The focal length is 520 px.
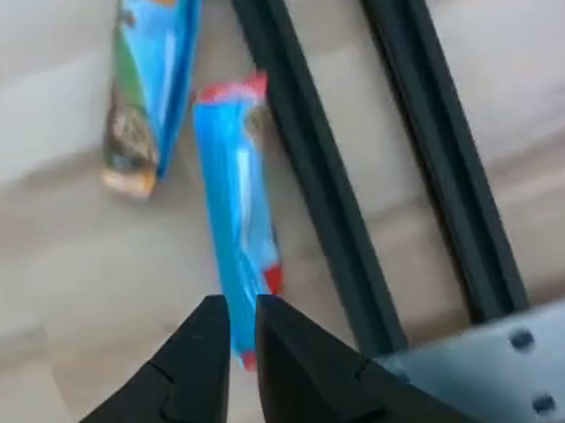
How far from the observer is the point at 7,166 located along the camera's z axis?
249mm

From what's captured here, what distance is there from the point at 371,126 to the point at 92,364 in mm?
181

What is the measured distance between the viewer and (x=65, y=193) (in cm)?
25.1

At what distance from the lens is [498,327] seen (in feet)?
0.789

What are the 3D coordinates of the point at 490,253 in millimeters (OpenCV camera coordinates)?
(90, 19, 247)

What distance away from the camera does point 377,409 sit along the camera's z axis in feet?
0.212

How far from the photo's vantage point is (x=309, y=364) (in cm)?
7.6

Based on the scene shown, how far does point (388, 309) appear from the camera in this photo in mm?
242

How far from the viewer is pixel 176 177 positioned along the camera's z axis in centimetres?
25.3

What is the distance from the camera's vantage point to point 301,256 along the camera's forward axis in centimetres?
25.8

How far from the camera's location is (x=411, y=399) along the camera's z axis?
68mm

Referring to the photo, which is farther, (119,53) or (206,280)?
(206,280)

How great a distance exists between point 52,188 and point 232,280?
10.3 cm

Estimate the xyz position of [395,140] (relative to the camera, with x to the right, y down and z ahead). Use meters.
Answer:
(0.051, -0.033, 0.257)

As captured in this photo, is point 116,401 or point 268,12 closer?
point 116,401

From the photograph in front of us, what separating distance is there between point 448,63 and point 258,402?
0.185m

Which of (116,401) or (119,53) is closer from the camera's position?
(116,401)

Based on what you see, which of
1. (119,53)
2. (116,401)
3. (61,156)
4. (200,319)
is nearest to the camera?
(116,401)

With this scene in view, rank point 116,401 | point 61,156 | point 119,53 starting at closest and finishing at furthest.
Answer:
point 116,401, point 119,53, point 61,156

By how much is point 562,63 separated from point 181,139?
0.572 feet

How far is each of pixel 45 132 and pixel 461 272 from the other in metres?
0.209

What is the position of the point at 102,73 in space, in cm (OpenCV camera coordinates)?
(-8.8, -6.8, 24.8)

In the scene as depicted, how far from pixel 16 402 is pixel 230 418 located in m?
0.114
